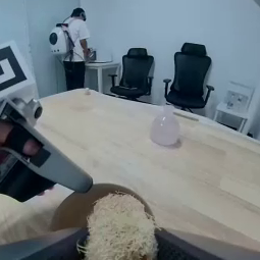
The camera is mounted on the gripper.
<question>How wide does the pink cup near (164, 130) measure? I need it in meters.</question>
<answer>About 0.067 meters.</answer>
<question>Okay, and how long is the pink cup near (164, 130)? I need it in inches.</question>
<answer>It's 3.8 inches long.</answer>
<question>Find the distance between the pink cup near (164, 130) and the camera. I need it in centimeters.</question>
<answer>About 37.6 centimeters from the camera.</answer>
